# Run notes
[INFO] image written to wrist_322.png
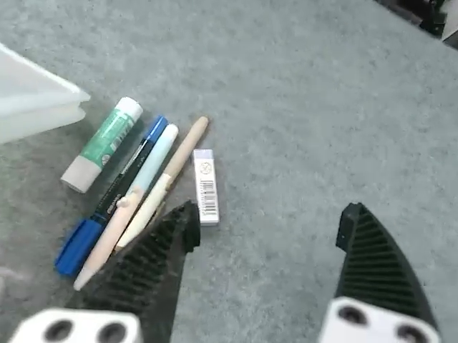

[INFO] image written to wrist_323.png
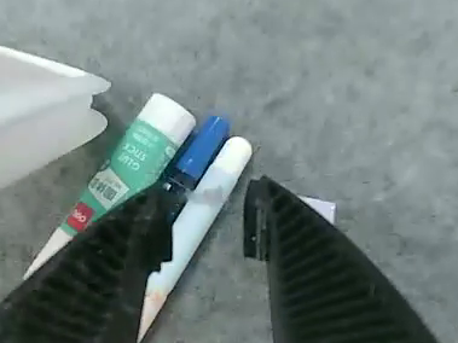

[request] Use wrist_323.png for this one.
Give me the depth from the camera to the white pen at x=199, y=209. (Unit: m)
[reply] 0.203 m
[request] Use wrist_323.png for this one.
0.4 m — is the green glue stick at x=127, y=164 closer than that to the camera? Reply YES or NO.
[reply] YES
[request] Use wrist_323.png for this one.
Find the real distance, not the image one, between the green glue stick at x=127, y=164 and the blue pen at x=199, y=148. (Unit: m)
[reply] 0.028 m
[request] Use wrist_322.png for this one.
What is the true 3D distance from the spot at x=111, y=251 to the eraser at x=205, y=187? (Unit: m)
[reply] 0.081 m
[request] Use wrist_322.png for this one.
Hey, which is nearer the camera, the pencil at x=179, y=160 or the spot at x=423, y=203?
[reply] The pencil at x=179, y=160
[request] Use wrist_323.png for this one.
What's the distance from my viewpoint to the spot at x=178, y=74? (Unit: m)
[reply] 0.217 m
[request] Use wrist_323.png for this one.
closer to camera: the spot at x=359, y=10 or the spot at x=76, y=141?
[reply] The spot at x=76, y=141
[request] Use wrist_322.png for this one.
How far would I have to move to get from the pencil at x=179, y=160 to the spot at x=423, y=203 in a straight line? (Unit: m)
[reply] 0.233 m
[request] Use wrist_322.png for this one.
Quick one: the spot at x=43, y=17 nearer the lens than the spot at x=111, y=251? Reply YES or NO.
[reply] NO
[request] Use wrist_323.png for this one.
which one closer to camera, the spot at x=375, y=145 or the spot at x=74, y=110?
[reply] The spot at x=74, y=110
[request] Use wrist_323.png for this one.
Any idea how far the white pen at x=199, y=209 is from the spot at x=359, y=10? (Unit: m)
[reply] 0.108 m
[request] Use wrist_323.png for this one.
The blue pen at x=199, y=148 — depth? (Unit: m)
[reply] 0.203 m
